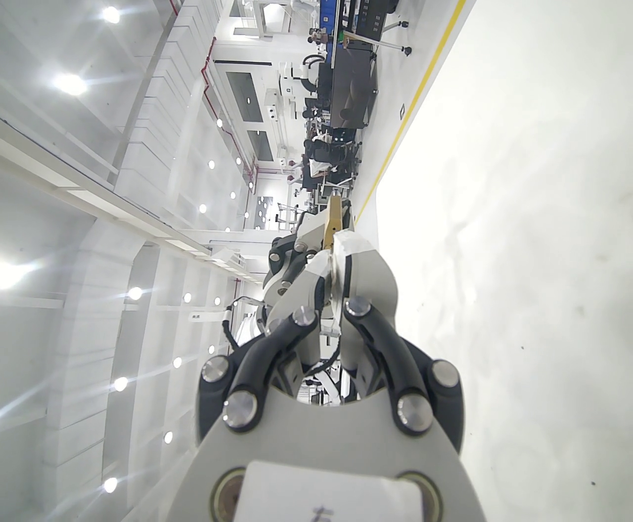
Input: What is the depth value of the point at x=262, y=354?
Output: I'd say 7.3 centimeters.
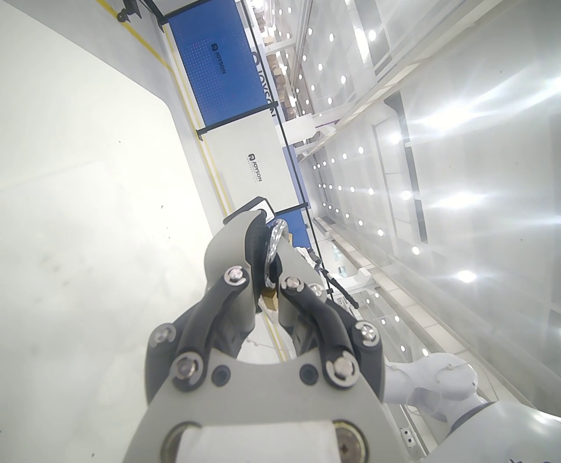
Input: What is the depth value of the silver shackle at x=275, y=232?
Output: I'd say 12.2 centimeters.
